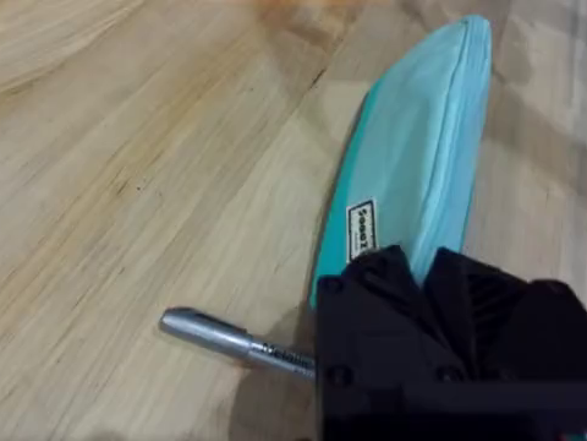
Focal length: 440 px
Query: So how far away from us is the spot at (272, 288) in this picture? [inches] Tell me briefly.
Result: The spot at (272, 288) has a depth from the camera of 9.8 in.
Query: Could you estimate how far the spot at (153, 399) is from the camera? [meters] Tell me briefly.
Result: The estimated depth of the spot at (153, 399) from the camera is 0.205 m.
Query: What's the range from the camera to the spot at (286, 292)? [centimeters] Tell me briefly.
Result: From the viewpoint of this photo, the spot at (286, 292) is 25.0 cm away.
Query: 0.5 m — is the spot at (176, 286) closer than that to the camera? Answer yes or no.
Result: yes
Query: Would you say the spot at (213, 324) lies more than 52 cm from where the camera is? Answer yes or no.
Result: no
